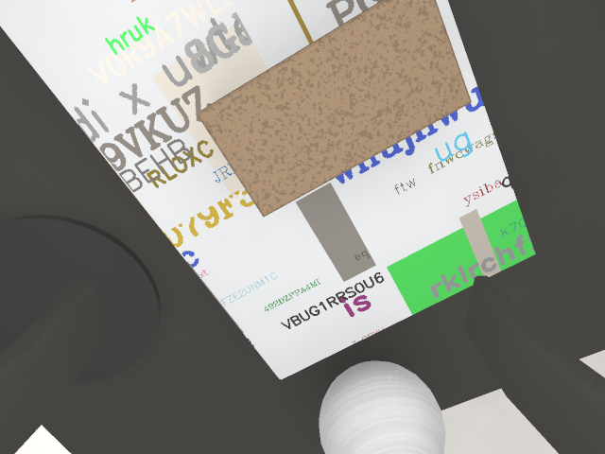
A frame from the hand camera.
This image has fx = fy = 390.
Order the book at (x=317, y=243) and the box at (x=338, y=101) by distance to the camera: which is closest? box
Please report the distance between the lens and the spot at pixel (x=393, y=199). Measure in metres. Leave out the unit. 0.164
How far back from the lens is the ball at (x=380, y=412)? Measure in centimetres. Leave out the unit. 17.5
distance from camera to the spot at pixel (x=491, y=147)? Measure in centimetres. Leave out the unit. 15.9
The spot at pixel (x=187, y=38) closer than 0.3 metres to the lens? Yep.
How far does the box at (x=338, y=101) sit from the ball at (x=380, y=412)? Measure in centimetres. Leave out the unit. 13.6
